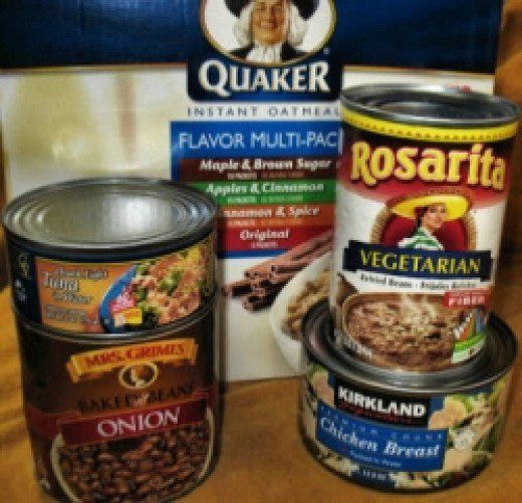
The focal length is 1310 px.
1. The can lid at column 412, row 380 is how far from the camera? [cm] Number only.
59.3
2. Can you tell how far the rosarita can at column 419, row 221 is from the camera? [cm] Number only.
56.9
3. Is the surface at column 259, row 223 nearer than 27 centimeters to the camera or not?
no
4. So how far away from us is the surface at column 113, row 373 in this picture? [cm] Number only.
56.4
5. From the camera, how far is the surface at column 301, row 29? [cm] Number only.
62.5
6. Find the depth of the surface at column 266, row 257. [cm] Number only.
66.8
